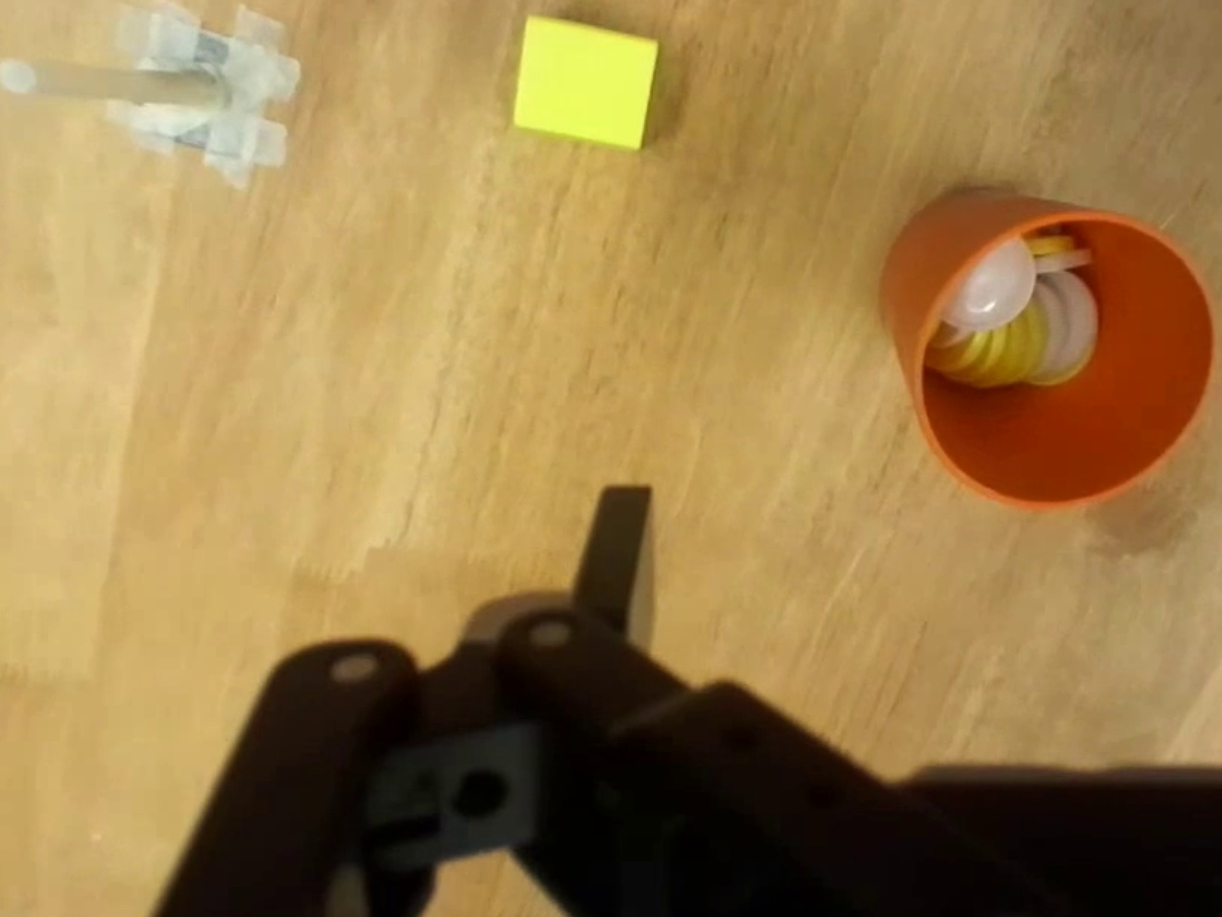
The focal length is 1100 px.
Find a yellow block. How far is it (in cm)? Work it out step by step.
Location: (583, 98)
Opposite edges: (520, 70), (648, 94)
Size in the image = √((648 − 520)² + (94 − 70)²) = 130 px
Physical size ≈ 3.4 cm
Distance = focal length × physical size / size in the image = 1100 × 3.4 / 130 = 28.8 cm
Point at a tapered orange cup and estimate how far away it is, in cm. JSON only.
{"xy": [1050, 447], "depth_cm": 30.3}
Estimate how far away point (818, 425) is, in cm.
36.1
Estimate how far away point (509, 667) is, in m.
0.112
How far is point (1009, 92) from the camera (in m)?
0.327
